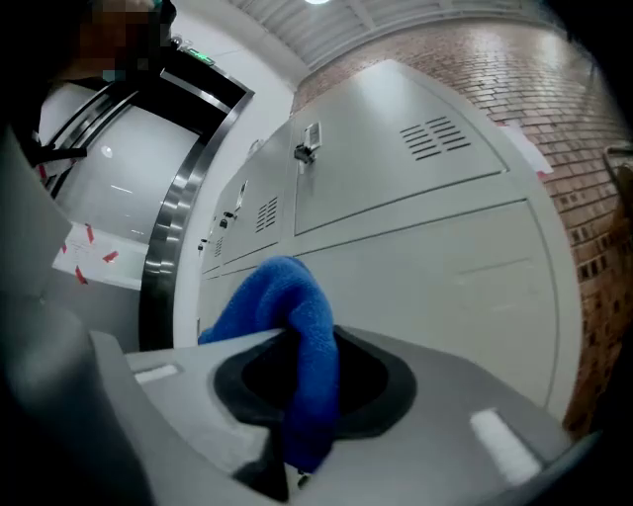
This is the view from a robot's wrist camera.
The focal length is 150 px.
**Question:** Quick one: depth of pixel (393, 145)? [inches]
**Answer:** approx. 5.9 inches

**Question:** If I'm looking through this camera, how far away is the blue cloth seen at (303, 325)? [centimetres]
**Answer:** approx. 8.4 centimetres

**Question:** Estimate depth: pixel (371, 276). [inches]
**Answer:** approx. 5.3 inches

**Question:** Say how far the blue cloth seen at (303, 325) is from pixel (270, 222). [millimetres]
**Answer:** approx. 224 millimetres

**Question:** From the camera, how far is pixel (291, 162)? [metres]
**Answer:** approx. 0.286 metres

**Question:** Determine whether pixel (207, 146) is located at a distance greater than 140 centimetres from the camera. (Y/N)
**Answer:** N

